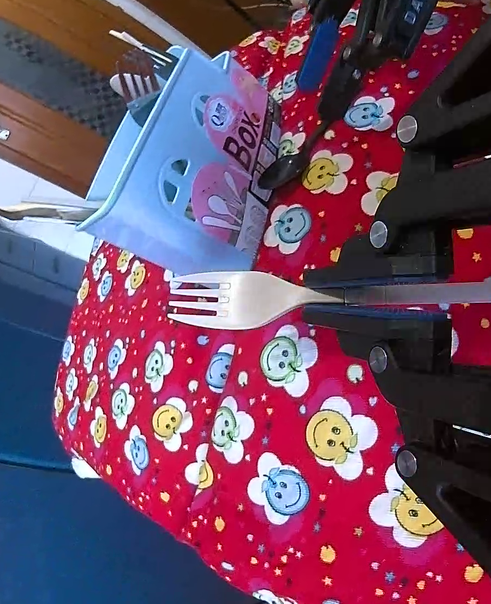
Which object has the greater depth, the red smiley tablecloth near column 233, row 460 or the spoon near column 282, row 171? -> The spoon.
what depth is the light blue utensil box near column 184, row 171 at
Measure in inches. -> 7.4 inches.
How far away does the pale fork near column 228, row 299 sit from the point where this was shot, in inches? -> 5.7 inches.
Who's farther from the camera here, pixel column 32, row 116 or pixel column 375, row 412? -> Pixel column 32, row 116.
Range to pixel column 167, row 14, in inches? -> 39.6 inches.
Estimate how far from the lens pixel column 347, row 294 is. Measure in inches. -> 4.6 inches.
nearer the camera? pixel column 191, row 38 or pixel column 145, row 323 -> Pixel column 145, row 323.
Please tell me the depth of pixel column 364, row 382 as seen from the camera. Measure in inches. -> 6.0 inches.
